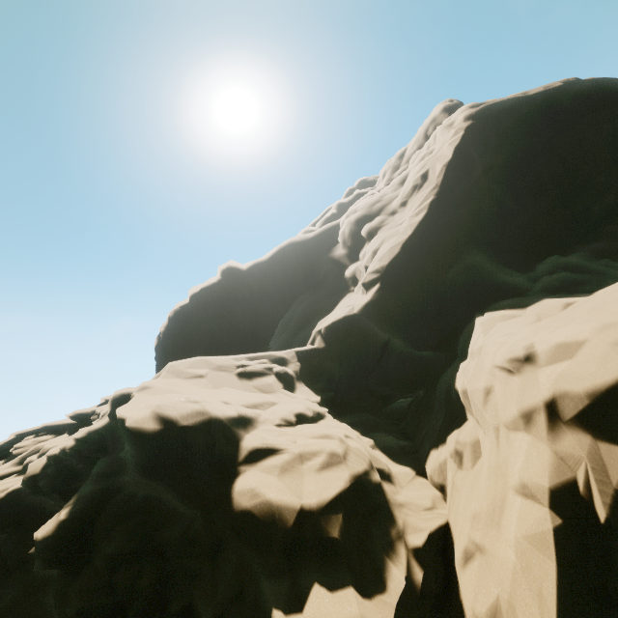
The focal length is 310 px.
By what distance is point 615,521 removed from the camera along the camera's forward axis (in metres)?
4.61

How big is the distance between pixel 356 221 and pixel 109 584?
932 inches

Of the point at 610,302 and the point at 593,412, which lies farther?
the point at 610,302

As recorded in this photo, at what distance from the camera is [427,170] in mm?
19922

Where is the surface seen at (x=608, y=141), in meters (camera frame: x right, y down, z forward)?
(14.98, -8.37, 15.44)

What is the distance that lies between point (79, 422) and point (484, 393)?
16415 millimetres

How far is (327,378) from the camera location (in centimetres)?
1569

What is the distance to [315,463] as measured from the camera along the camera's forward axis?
714 cm

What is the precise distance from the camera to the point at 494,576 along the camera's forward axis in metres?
5.56

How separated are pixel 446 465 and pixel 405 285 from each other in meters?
8.01

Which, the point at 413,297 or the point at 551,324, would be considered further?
the point at 413,297

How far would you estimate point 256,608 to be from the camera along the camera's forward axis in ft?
15.9

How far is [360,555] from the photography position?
19.2 feet

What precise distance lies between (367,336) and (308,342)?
152 inches

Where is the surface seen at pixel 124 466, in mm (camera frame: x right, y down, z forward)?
(-4769, 4072, 7969)

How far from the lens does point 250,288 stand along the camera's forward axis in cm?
3269

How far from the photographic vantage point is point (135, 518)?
681 centimetres

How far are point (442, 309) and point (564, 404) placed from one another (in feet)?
24.6

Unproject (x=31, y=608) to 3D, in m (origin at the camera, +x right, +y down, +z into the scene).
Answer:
(-9.70, 10.48, 10.80)

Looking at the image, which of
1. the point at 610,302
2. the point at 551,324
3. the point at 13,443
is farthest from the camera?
the point at 13,443

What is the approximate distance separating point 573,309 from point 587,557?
19.4 feet

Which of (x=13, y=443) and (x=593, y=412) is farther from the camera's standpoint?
(x=13, y=443)

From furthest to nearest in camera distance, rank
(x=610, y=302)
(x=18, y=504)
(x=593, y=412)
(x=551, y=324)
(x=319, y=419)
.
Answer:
(x=18, y=504), (x=319, y=419), (x=551, y=324), (x=610, y=302), (x=593, y=412)
